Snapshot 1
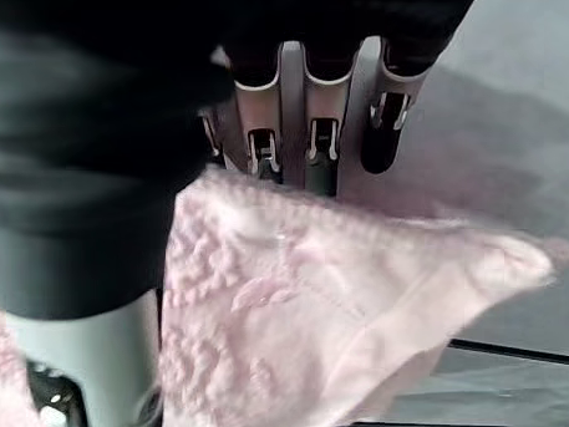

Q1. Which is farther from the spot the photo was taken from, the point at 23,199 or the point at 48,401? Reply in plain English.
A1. the point at 48,401

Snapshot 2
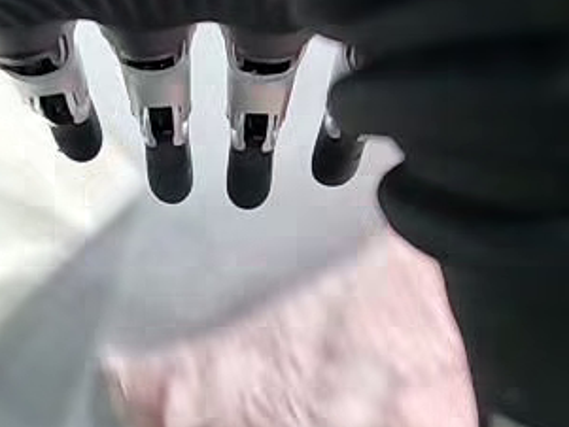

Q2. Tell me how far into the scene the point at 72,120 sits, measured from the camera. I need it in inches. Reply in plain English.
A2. Approximately 6.1 in.

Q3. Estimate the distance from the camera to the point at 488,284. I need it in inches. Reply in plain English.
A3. The camera is 2.8 in from the point at 488,284.

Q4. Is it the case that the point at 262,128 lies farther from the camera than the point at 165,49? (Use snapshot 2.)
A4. Yes.

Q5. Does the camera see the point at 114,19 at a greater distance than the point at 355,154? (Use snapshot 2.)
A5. No.

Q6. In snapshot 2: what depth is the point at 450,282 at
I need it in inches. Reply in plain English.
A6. Estimated at 3.1 in.

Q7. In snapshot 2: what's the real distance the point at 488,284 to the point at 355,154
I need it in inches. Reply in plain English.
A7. approx 3.7 in

